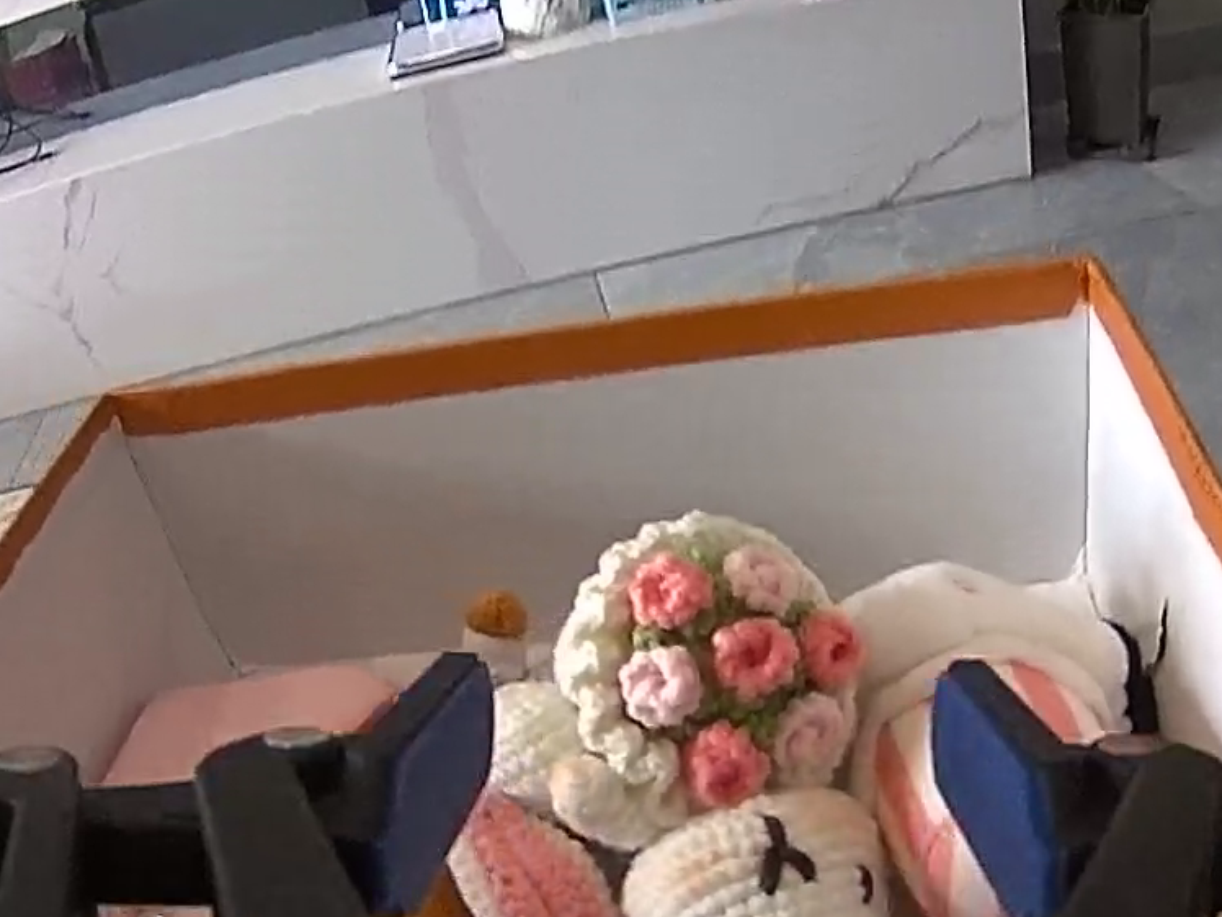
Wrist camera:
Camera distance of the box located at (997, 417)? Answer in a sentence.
From where the picture was taken, the box located at (997, 417) is about 33.8 centimetres away.
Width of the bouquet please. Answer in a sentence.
Side to side, the width of the bouquet is about 6.1 centimetres.
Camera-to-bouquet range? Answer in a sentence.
The camera is separated from the bouquet by 23.6 centimetres.
